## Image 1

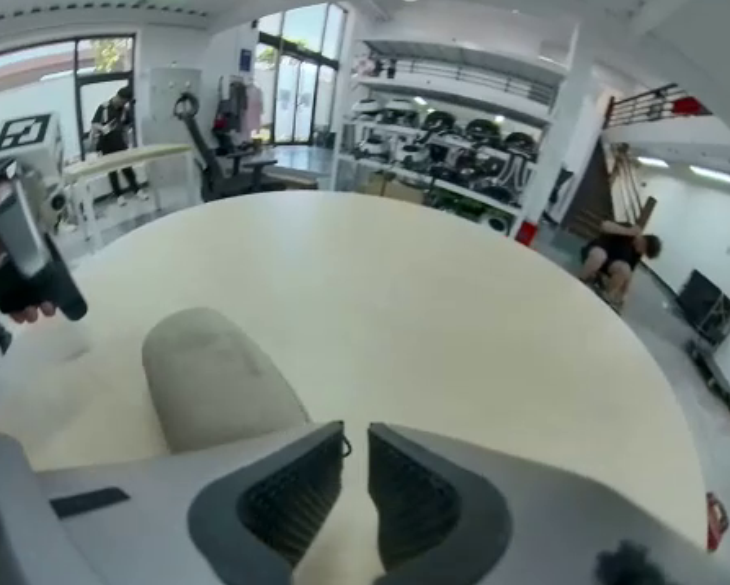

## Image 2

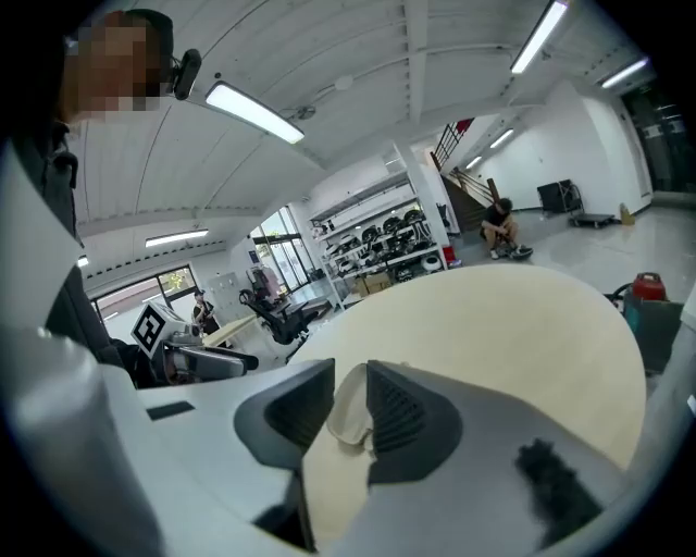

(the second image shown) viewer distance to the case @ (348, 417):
0.8ft.
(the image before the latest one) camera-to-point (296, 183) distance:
10.4ft.
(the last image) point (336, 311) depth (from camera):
10.9ft.
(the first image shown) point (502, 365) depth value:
0.9ft.
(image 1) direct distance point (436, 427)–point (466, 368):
0.3ft.
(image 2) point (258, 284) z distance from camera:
16.3ft.
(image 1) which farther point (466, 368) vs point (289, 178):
Point (289, 178).
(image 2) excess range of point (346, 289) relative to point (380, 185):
4.2ft.
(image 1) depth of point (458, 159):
7.5ft.
